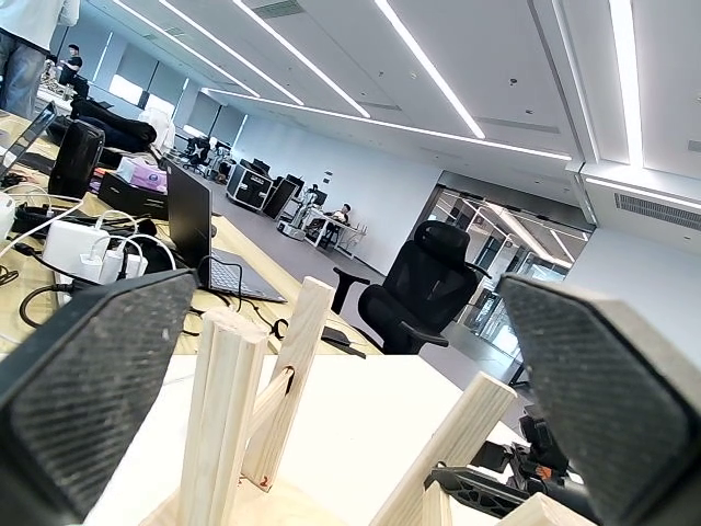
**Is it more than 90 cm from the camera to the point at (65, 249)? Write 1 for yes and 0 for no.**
0

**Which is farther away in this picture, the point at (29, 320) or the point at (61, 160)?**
the point at (61, 160)

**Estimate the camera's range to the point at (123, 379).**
6.3 cm

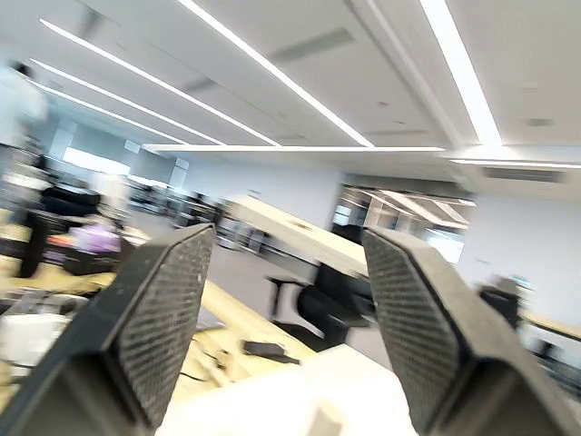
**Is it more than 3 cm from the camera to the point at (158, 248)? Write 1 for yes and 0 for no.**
1

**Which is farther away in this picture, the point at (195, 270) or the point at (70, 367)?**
the point at (195, 270)

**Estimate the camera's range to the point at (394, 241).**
7.5 cm

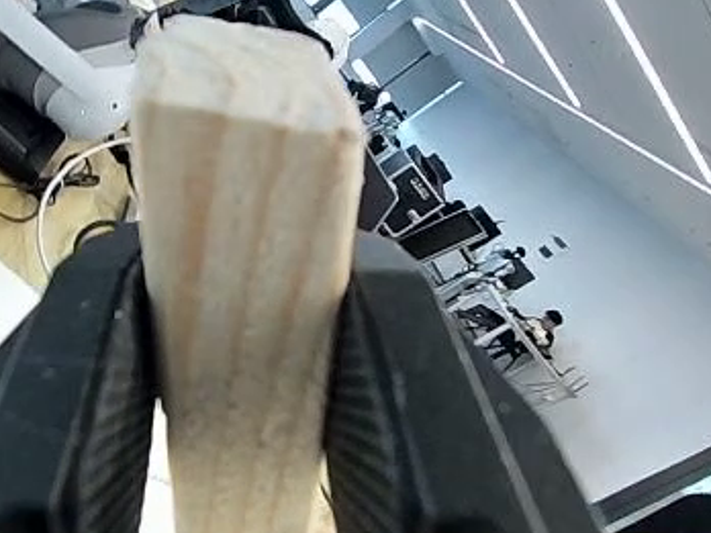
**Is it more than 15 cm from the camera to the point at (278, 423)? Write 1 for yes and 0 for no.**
0

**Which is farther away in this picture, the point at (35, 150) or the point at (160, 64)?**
the point at (35, 150)

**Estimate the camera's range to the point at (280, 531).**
9.6 cm

